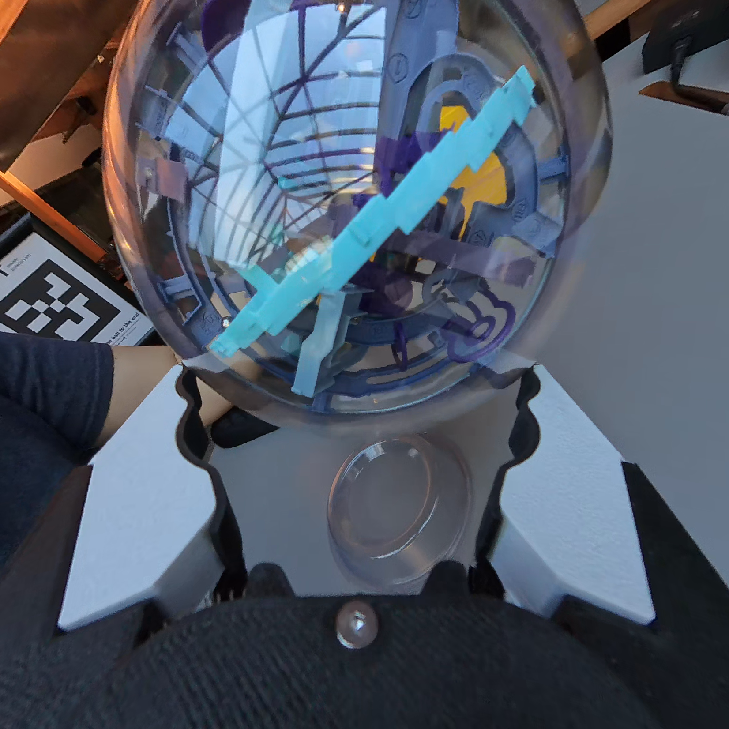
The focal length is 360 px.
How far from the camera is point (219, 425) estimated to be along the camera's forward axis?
0.42 meters

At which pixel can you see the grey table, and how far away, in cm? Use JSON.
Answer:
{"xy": [673, 274], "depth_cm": 23.6}

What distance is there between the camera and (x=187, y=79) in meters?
0.09

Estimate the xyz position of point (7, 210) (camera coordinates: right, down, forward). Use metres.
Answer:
(-4.896, -2.098, 4.941)

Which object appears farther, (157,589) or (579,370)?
(579,370)

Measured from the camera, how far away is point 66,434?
353 millimetres

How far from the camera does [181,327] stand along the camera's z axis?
109 millimetres

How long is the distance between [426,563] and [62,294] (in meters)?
0.88

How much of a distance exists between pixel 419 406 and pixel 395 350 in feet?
0.07

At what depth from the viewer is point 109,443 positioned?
86 mm

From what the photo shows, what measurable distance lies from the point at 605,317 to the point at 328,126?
23.3 cm

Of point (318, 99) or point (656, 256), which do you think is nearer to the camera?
point (318, 99)

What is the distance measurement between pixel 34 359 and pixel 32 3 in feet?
19.15

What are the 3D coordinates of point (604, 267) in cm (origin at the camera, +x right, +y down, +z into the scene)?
(18.0, -7.2, 27.2)

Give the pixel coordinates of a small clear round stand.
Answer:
(398, 508)

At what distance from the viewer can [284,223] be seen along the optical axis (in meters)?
0.09

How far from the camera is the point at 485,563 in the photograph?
0.18m

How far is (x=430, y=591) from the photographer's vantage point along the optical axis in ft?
0.18

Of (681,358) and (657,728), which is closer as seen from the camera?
(657,728)
